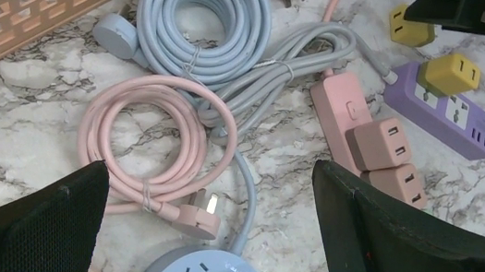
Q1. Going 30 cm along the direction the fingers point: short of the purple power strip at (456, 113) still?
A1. no

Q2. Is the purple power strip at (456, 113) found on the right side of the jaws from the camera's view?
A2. yes

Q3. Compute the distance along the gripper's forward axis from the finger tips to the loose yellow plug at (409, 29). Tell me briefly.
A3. The axial distance from the jaws to the loose yellow plug at (409, 29) is 28.8 cm.

